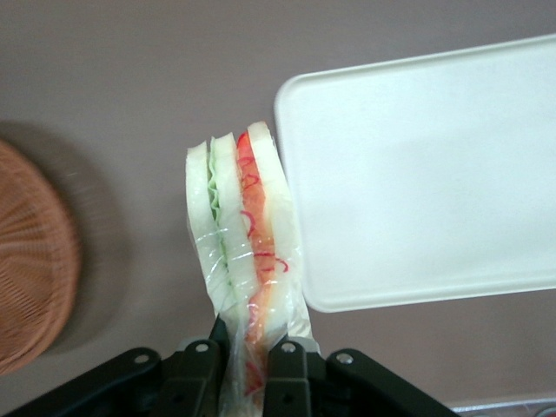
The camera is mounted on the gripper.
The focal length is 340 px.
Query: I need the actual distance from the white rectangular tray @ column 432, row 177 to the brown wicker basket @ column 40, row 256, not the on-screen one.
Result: The distance is about 45.8 centimeters.
